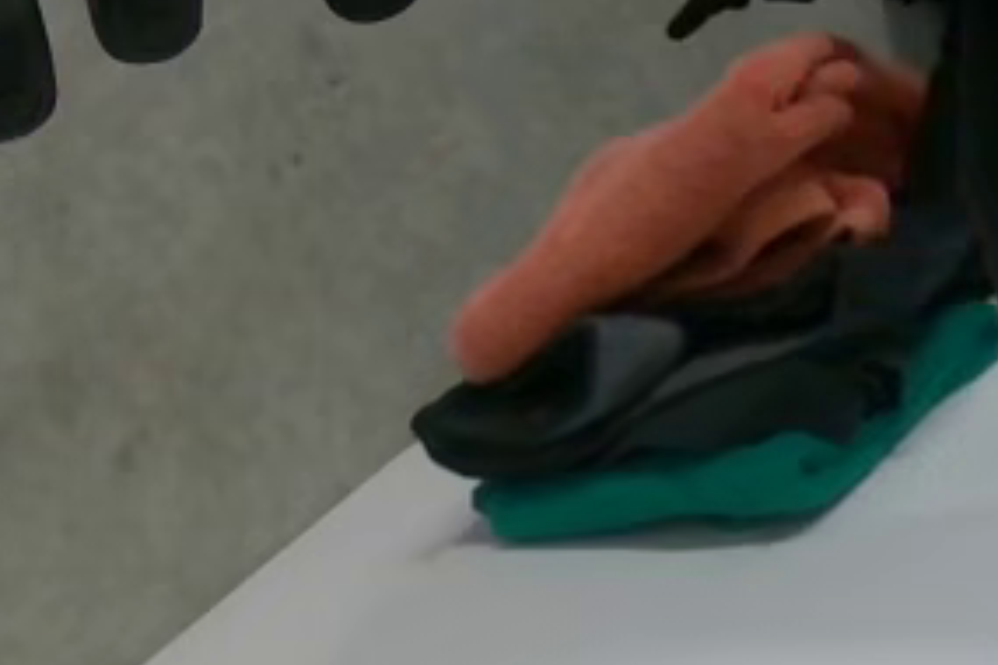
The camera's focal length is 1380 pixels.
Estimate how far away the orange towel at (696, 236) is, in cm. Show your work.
Physical size: about 7.7 cm
Edges: (646, 132), (725, 295)
Apparent size = sqrt((725 - 646)^2 + (295 - 132)^2) = 181 px
Distance = focal length * physical size / apparent size = 1380 * 7.7 / 181 = 58.7 cm
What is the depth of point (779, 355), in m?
0.548
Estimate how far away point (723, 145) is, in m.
0.554
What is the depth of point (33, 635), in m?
0.759
